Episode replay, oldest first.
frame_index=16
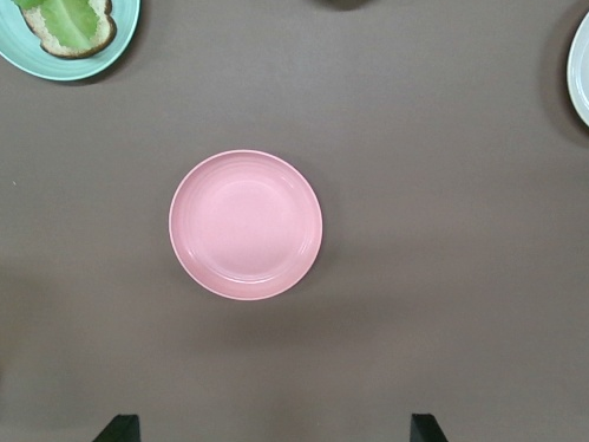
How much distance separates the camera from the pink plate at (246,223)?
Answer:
About 61.5 centimetres
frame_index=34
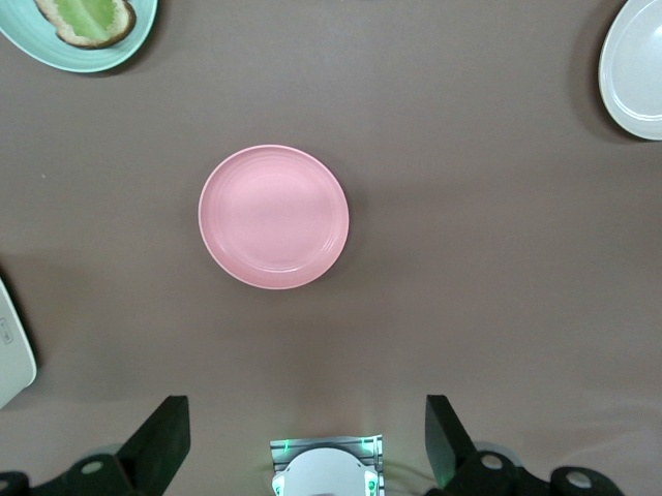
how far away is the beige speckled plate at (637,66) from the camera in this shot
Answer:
About 48.7 centimetres
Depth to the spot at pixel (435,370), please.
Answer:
About 64.8 centimetres
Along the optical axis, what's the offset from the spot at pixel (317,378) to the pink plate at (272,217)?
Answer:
About -9.9 centimetres
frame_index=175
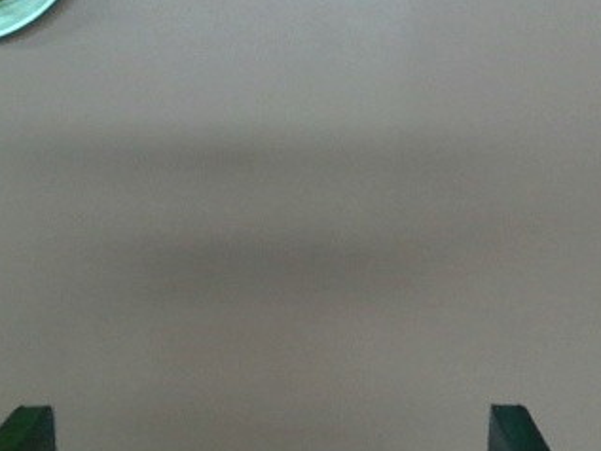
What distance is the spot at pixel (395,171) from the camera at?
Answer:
About 56.9 centimetres
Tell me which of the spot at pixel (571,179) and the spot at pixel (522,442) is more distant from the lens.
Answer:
The spot at pixel (571,179)
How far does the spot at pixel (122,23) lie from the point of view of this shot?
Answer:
About 53.1 centimetres
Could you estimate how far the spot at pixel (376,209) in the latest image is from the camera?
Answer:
About 57.6 centimetres
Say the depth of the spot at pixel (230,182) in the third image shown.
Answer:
About 56.6 centimetres
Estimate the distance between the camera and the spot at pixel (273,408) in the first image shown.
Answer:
About 67.0 centimetres
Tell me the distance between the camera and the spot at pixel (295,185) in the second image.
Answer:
About 53.6 centimetres
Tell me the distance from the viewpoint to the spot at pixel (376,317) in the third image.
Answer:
About 60.1 centimetres
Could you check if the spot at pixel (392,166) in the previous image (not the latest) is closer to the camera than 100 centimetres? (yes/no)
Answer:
Yes
